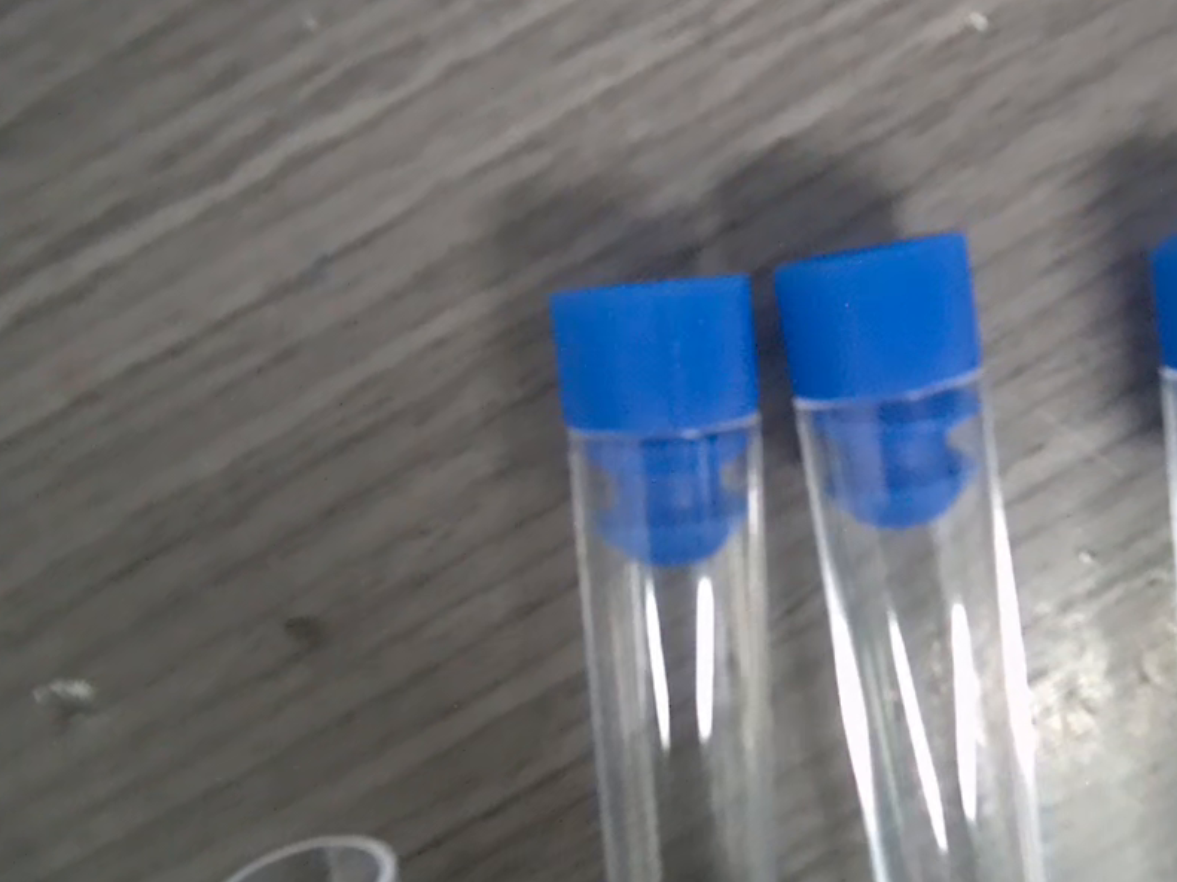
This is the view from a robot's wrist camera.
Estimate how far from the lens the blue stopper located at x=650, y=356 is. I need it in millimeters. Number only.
76
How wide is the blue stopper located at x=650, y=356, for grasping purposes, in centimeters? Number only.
1.4
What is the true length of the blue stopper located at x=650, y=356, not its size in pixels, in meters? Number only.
0.022
